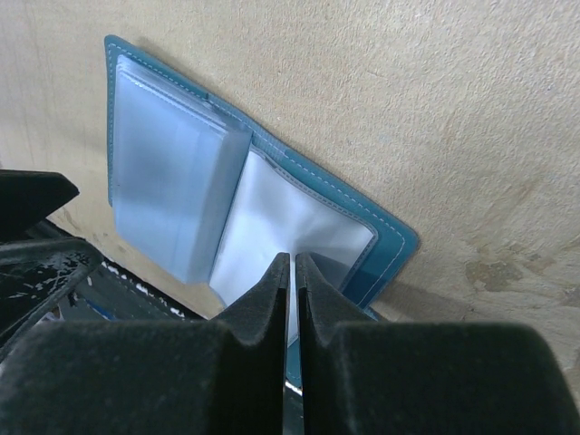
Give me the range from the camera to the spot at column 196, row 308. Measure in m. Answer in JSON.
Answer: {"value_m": 0.230}
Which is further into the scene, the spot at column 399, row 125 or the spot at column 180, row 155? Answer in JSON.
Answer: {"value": "spot at column 180, row 155"}
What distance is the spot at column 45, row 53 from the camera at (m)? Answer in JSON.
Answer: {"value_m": 0.213}
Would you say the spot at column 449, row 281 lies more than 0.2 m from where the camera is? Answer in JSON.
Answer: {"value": false}
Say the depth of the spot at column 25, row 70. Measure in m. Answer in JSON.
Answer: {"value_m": 0.235}
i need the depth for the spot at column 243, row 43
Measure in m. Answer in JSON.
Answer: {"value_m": 0.131}
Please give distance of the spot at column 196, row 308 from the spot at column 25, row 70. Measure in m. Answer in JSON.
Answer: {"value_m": 0.196}
